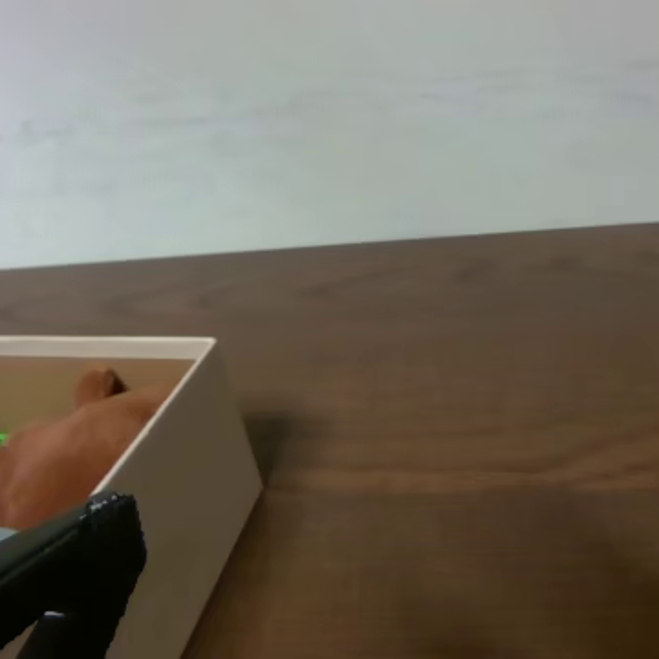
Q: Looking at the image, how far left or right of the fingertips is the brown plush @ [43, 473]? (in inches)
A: 6.3 left
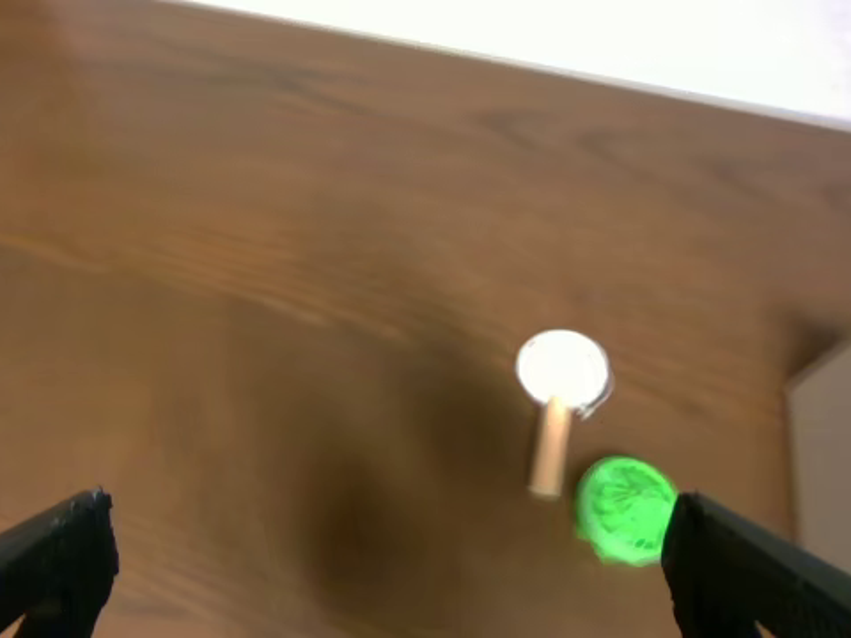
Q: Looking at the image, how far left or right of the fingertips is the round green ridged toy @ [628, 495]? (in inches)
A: 5.1 right
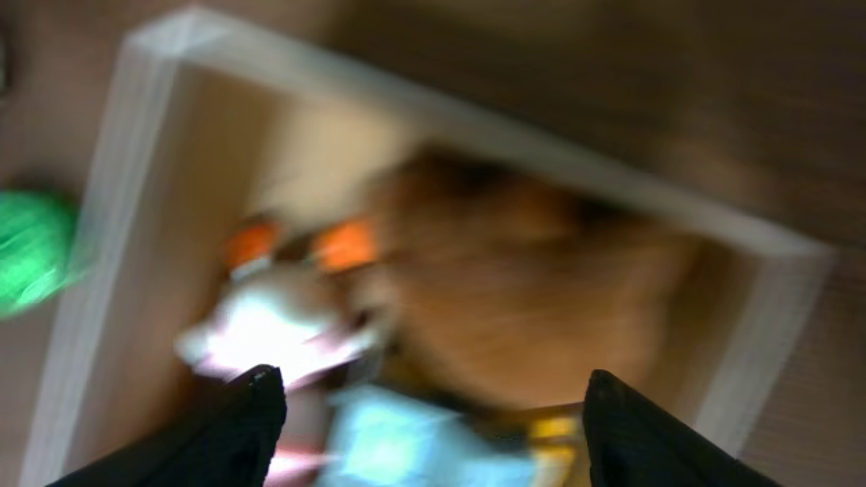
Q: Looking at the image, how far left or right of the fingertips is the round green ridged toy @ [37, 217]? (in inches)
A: 7.3 left
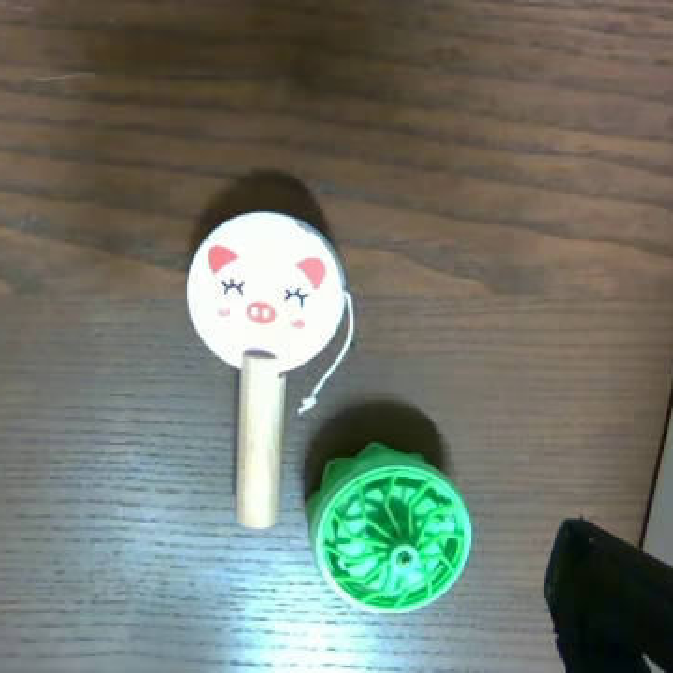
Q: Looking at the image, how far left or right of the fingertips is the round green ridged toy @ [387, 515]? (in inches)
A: 1.7 right
